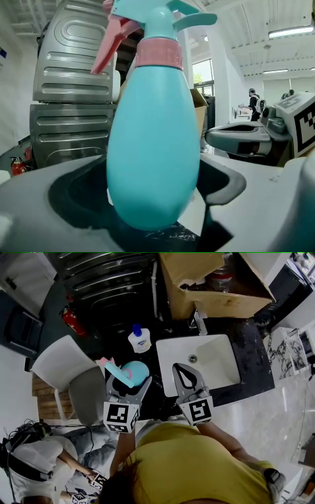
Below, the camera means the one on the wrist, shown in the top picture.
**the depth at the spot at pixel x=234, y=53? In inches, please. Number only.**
89.6

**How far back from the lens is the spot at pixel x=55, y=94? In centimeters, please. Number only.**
35.3

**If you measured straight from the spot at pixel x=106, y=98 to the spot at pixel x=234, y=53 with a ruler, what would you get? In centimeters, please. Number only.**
396.0

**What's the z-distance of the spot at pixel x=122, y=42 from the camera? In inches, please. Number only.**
47.9

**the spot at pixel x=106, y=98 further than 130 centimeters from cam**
No

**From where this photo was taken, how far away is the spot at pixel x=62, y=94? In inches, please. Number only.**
14.9

